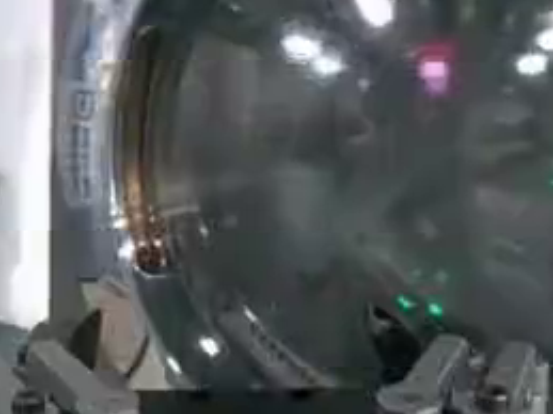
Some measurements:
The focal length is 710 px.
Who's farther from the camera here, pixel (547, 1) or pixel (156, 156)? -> Pixel (156, 156)
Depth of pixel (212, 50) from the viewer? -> 60.2 cm
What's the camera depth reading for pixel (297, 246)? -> 60.5 cm
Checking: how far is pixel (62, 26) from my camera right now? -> 63.4 cm
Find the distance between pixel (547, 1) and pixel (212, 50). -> 26.4 cm
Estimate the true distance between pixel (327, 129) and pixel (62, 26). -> 26.5 cm
